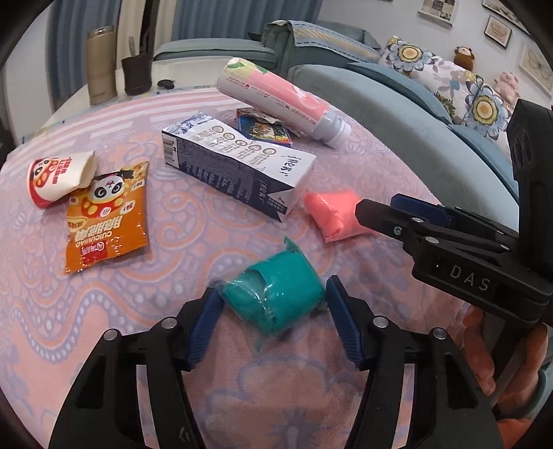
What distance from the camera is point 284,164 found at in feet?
0.483

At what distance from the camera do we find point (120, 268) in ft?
0.353

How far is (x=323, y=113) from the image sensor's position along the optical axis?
206mm

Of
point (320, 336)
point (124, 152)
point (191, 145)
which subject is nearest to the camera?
point (320, 336)

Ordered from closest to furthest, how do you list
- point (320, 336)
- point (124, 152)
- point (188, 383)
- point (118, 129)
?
point (188, 383)
point (320, 336)
point (124, 152)
point (118, 129)

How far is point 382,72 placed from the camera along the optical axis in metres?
0.810

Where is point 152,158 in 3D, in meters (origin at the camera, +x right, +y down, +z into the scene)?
(-0.123, -0.069, 0.177)

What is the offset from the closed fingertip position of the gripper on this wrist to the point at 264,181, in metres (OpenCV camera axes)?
(-0.008, -0.066, 0.009)

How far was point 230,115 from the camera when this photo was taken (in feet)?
0.847

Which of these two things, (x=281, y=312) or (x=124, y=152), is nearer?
(x=281, y=312)

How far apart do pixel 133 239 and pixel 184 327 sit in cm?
7.5

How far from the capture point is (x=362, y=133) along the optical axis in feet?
1.033

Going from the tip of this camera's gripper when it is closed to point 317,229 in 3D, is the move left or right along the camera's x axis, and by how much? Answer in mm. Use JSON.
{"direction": "right", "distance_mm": 31}

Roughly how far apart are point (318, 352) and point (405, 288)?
90 mm

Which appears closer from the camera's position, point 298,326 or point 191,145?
point 298,326

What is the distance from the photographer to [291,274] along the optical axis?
10.9 centimetres

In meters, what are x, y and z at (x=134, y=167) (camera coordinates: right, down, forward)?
(-0.131, -0.056, 0.159)

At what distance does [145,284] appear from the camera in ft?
0.352

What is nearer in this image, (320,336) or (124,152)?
(320,336)

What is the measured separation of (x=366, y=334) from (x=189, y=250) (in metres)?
0.112

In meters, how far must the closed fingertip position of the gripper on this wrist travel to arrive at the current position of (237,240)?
0.038

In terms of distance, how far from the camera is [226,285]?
0.343ft

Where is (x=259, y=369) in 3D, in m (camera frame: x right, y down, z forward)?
(-0.009, 0.075, 0.094)

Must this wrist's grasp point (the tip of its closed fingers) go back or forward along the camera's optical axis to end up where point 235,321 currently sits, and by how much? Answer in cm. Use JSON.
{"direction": "back", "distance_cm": 2.3}

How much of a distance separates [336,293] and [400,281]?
0.084 metres

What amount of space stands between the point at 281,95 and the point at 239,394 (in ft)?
0.819

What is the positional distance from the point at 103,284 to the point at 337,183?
0.712 ft
